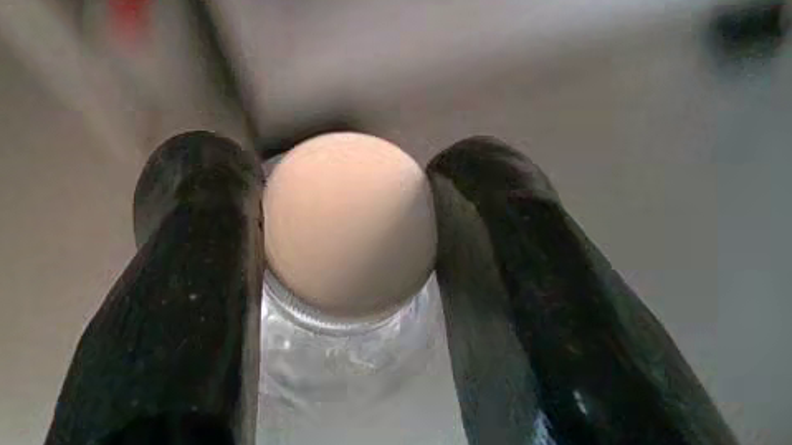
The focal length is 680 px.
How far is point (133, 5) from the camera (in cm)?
58.4
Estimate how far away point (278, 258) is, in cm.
9.2
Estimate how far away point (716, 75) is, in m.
0.783
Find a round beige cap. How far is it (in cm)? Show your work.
Position in the image: (348, 222)
Opposite edges: (344, 132), (354, 316)
Apparent size = sqrt((354 - 344)^2 + (316 - 132)^2) = 184 px
Actual size ≈ 2.7 cm
Depth = focal length * actual size / apparent size = 680 * 2.7 / 184 = 10.0 cm
